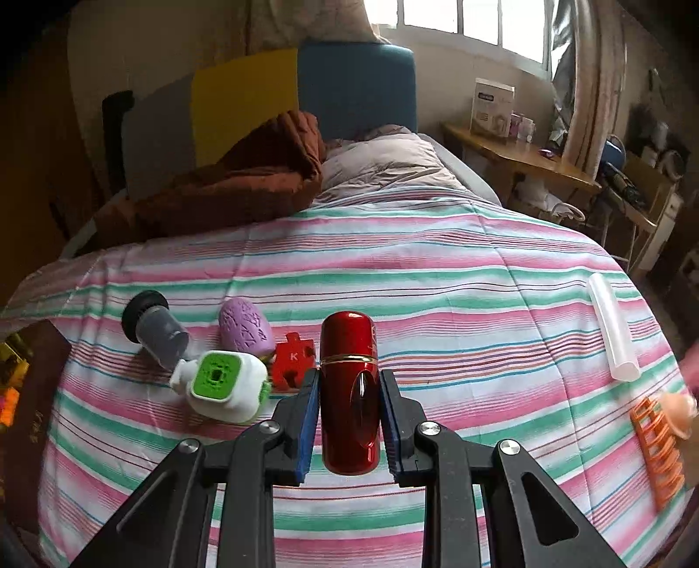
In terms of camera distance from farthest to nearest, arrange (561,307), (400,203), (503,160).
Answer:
(503,160) > (400,203) > (561,307)

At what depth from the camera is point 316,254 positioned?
309 mm

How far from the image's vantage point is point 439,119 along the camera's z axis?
91.3cm

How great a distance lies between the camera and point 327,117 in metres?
0.687

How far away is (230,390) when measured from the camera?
0.157 m

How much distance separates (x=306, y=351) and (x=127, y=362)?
0.654 ft

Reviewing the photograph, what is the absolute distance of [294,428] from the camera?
0.079 meters

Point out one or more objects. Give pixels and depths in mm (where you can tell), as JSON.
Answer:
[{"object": "wooden side table", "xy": [524, 161], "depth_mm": 597}, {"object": "red glossy cylinder", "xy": [349, 388], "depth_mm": 106}, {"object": "grey capped bottle", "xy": [155, 328], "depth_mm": 190}, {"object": "clear tube", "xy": [612, 328]}, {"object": "brown blanket", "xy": [236, 184], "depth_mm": 326}, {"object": "purple egg", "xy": [245, 328], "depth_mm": 212}]

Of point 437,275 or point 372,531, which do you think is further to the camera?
point 437,275

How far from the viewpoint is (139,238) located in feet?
1.209

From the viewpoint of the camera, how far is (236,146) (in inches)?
19.94

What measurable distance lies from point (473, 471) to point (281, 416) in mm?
66

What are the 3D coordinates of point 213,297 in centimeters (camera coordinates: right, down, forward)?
(-14.7, -0.9, 26.9)

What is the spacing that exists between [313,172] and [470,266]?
23.4 centimetres

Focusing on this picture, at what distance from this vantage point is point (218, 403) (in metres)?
0.151

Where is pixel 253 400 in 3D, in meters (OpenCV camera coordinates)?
(-0.062, 0.063, 0.162)

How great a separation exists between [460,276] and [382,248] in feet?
0.316

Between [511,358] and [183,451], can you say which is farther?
[511,358]
